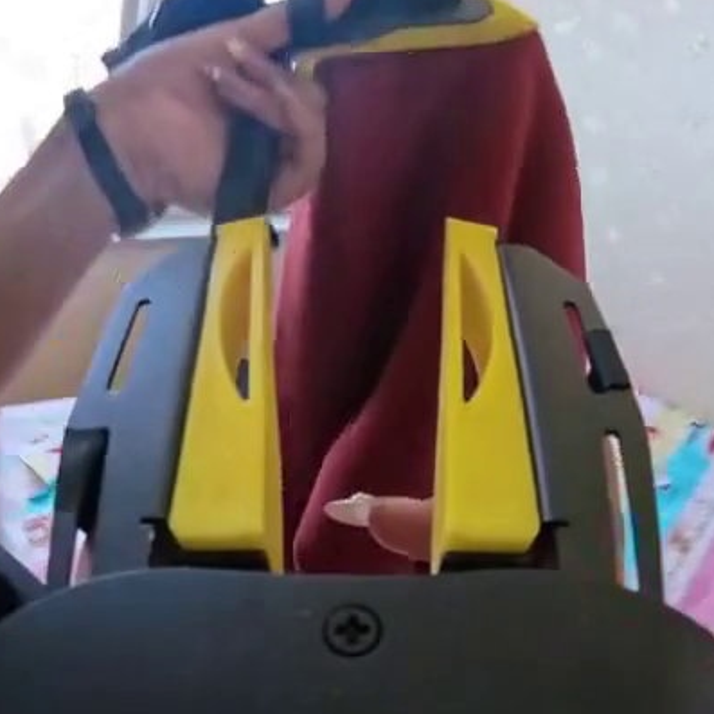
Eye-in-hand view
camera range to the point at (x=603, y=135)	1.34 metres
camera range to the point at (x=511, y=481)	0.07 metres
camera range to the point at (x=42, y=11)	1.11 metres
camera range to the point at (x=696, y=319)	1.24 metres
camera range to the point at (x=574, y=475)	0.07 metres
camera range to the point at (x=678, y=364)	1.31 metres
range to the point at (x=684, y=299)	1.26 metres
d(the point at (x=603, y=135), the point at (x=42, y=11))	1.82 metres
